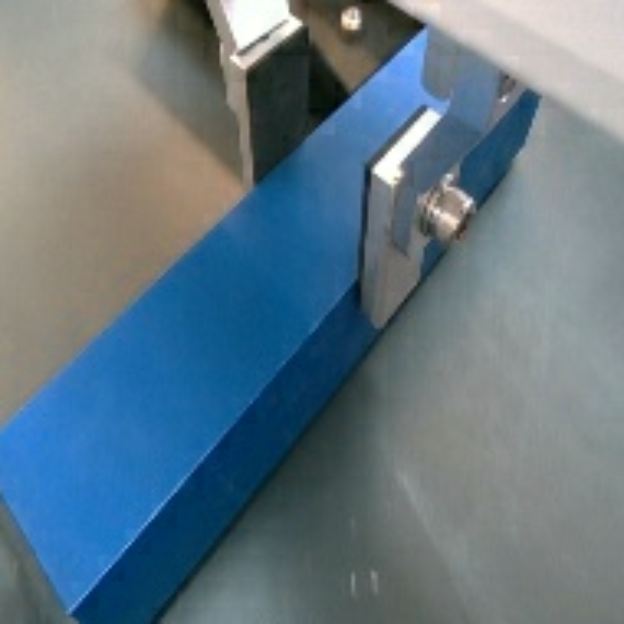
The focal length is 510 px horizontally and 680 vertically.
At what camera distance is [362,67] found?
230mm

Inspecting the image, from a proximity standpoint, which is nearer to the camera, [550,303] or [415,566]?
[415,566]

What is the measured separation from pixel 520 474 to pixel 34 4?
276 millimetres

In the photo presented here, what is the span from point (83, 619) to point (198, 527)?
0.030m

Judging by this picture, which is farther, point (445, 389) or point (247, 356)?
point (445, 389)

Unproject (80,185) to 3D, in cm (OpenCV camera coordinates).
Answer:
(-9.3, -3.8, 20.4)

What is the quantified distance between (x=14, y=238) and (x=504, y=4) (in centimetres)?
18.7

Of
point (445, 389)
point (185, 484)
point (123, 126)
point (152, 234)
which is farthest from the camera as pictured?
point (123, 126)

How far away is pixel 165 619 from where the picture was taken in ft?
0.437

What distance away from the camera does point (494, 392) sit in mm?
167

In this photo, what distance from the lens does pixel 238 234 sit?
5.25 inches

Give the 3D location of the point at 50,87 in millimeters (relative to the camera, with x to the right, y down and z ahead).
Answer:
(-118, -76, 232)

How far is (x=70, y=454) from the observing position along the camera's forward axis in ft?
0.348

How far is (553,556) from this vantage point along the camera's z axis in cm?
14.4

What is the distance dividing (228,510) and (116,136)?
0.142 m

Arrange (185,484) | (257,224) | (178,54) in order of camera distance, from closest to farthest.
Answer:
(185,484) → (257,224) → (178,54)

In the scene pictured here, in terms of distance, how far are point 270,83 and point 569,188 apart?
0.448 feet

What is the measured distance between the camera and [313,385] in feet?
0.455

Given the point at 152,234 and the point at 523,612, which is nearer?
the point at 523,612

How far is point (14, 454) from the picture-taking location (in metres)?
0.105

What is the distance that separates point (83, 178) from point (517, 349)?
172 millimetres

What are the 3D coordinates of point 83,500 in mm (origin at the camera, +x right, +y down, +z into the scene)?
(-46, 29, 101)

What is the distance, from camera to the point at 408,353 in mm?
173
